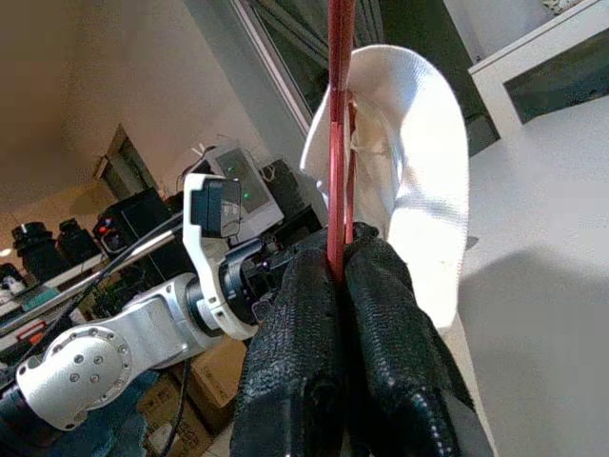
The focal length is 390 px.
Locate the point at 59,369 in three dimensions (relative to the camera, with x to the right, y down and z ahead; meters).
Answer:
(-0.164, 0.098, 0.255)

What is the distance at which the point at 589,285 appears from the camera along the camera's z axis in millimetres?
271

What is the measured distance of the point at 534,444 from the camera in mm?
182

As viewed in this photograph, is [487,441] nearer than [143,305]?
Yes

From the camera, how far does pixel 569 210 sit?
0.396 m

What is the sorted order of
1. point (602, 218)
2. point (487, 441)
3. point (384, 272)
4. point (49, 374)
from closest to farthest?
point (487, 441)
point (384, 272)
point (49, 374)
point (602, 218)

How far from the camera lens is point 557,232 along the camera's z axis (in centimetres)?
36.8

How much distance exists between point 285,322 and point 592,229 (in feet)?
1.248

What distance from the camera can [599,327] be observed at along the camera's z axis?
0.749 feet

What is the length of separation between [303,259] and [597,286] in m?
0.277

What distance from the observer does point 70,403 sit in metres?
0.259

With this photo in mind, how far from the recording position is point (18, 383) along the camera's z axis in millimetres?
264

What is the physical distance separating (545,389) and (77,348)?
289mm

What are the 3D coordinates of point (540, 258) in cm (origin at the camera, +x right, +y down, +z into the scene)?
(21.2, 3.1, 34.1)

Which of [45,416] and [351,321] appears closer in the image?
[351,321]

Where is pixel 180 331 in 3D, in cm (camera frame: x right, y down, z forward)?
(-9.1, 8.0, 28.1)

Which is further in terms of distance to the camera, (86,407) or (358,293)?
(86,407)

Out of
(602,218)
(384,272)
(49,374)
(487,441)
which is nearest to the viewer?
(487,441)

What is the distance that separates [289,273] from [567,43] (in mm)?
1141

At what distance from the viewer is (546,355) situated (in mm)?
229

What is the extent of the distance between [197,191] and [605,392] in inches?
10.19

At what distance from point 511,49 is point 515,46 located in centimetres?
1.2

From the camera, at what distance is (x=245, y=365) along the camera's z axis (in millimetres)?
63
